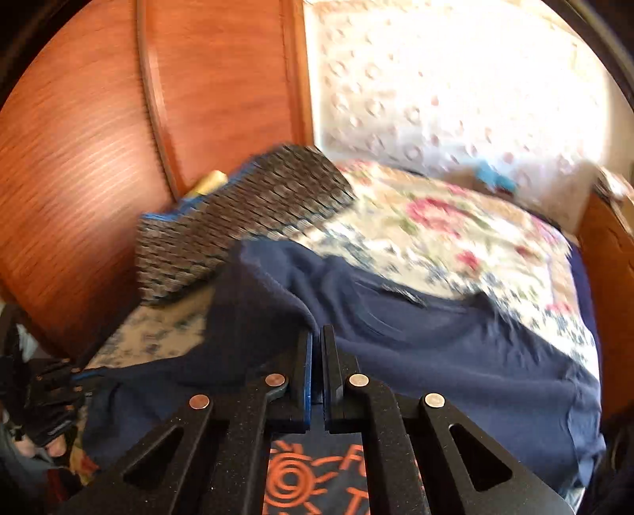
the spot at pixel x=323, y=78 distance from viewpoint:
1589 millimeters
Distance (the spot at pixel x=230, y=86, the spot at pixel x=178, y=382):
962 millimeters
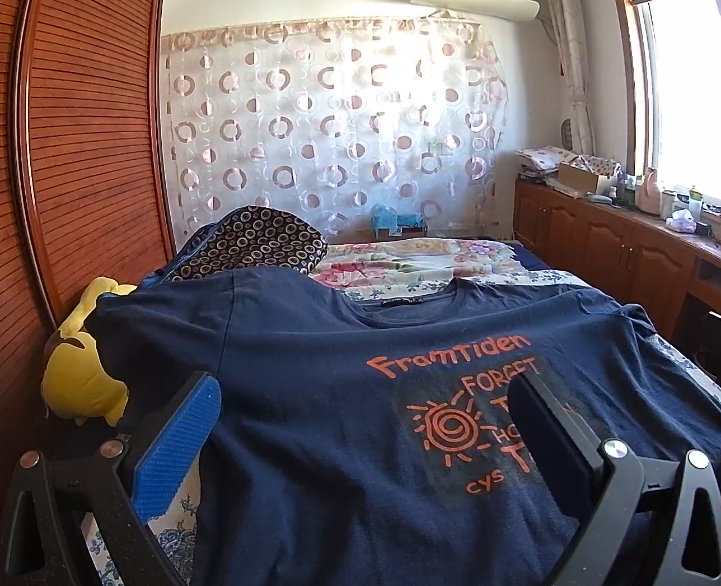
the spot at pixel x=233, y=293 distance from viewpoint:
355 millimeters
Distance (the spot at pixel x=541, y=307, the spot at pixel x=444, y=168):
1878 millimeters
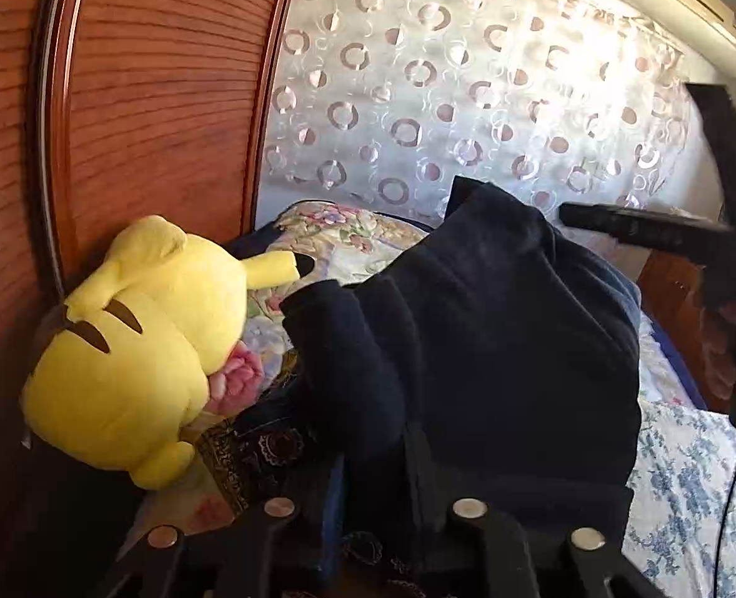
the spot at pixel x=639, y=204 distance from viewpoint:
1706 millimeters
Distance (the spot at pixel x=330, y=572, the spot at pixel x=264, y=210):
2185 millimeters
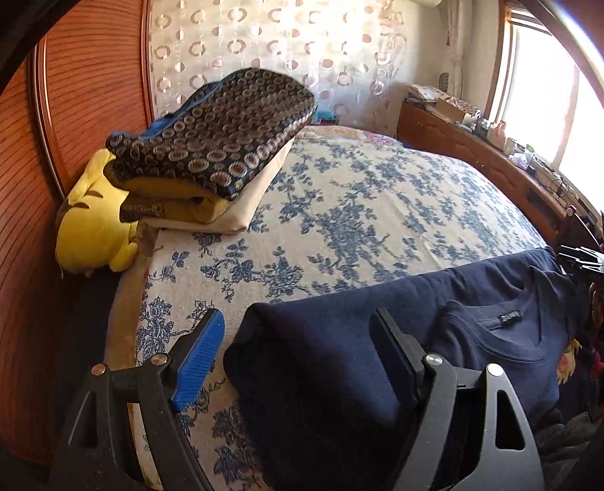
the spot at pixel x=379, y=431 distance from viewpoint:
88 millimeters
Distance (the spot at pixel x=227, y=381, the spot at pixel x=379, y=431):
93 millimeters
